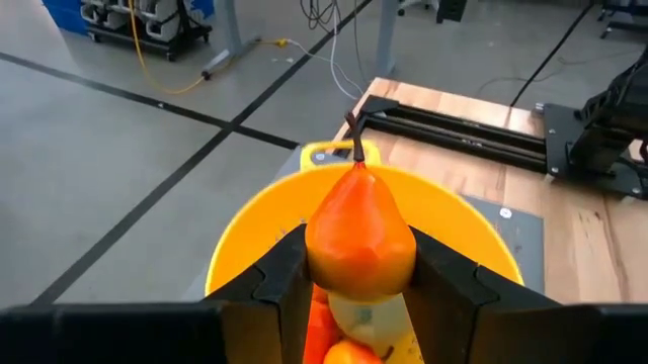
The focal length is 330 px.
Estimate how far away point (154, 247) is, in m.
1.388
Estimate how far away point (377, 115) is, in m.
0.597
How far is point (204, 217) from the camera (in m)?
1.498
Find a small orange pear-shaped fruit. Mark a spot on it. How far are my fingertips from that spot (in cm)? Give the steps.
Where the fingertips would meet: at (357, 242), depth ≈ 11.0 cm
Small orange pear-shaped fruit: at (360, 243), depth ≈ 7.6 cm
Forward = object depth − fingertip depth = 7.6 − 11.0 = -3.4 cm
Right of the fingertips ≈ -0.2 cm
Down from the fingertips ≈ -0.6 cm
Distance = √(forward² + right² + down²) = √((-3.4)² + (-0.2)² + (-0.6)²) = 3.5 cm
